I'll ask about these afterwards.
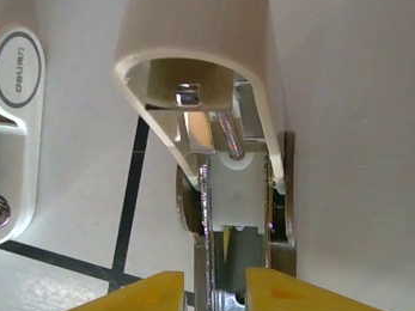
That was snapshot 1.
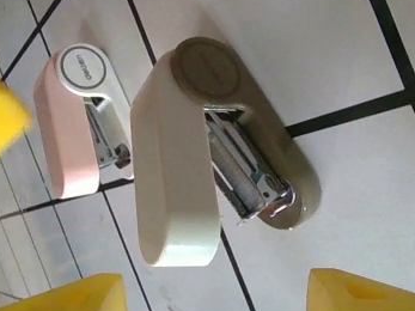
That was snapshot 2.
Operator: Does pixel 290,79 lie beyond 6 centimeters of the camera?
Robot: Yep.
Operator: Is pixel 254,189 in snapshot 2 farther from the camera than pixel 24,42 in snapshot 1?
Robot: Yep.
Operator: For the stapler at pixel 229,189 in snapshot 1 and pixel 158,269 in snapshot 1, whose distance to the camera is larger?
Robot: Pixel 158,269 in snapshot 1.
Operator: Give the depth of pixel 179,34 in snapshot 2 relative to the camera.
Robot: 17 centimeters.
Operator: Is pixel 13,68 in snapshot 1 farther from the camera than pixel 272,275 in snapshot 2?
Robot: Nope.
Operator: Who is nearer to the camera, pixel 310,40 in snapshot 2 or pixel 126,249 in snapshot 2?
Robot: Pixel 310,40 in snapshot 2.
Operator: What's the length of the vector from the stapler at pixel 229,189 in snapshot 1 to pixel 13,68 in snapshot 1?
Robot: 7 centimeters.
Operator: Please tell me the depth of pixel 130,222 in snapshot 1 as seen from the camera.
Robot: 14 centimeters.
